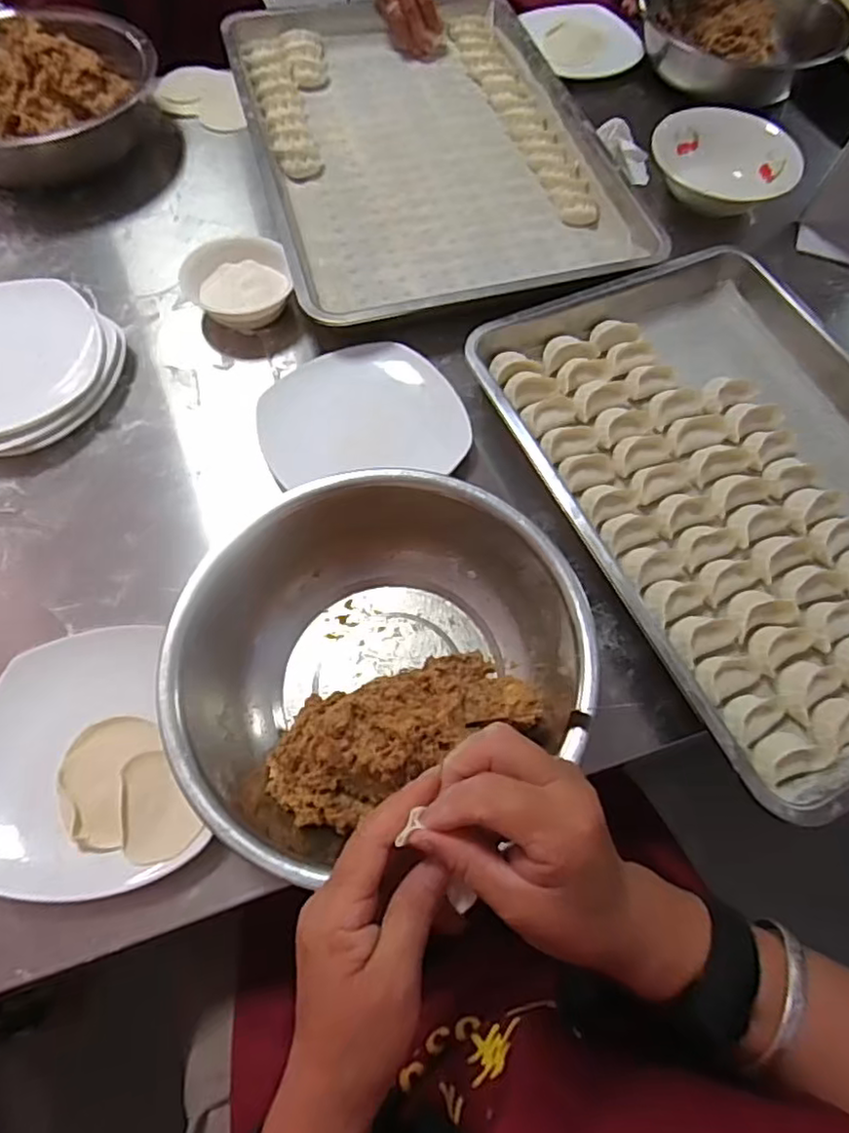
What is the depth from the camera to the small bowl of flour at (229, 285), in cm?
65.8
